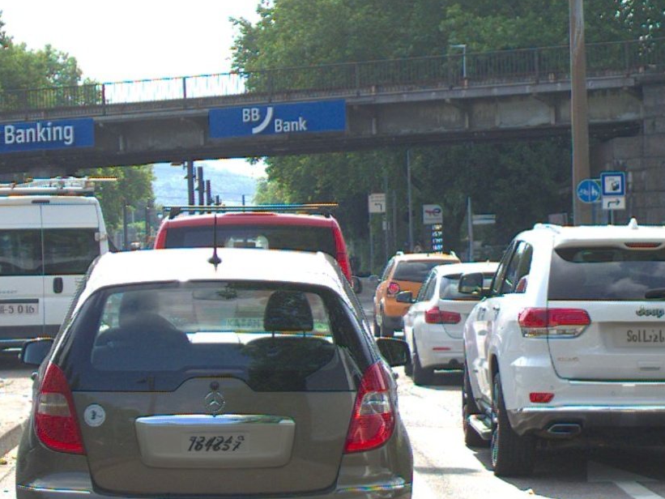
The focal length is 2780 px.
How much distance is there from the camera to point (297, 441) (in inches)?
478

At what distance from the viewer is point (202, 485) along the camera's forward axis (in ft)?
39.9

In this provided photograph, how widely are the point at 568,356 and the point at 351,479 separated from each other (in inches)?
275

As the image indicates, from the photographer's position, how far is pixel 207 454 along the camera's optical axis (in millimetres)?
12251

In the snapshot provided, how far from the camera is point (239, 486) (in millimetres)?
12157

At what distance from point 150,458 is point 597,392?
285 inches

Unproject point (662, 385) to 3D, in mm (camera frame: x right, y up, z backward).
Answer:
(2237, -915, -18915)

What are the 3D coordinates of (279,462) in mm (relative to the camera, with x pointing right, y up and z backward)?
(-233, -929, -12159)

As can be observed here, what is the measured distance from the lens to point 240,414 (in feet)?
39.9

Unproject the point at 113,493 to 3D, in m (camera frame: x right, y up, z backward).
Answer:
(-0.96, -1.06, -12.12)

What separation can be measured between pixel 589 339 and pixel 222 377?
281 inches

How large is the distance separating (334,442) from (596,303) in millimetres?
7064

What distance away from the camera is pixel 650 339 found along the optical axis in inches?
748

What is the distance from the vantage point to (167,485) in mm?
12190

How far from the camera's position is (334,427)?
40.1 feet

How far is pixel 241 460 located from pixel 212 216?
11934 mm

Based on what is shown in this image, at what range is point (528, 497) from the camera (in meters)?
18.0
